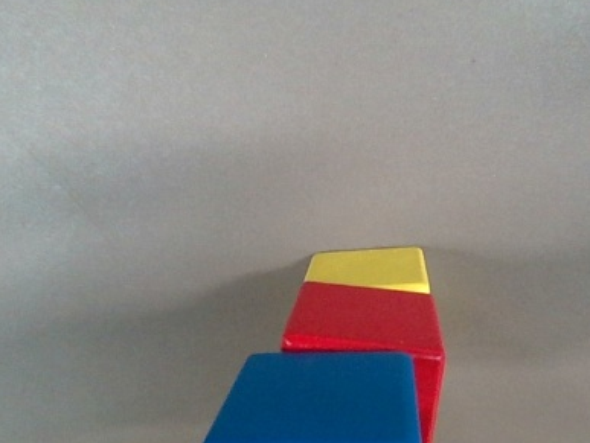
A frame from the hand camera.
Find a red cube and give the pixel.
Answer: (365,347)
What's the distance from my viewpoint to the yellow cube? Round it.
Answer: approx. 9 in
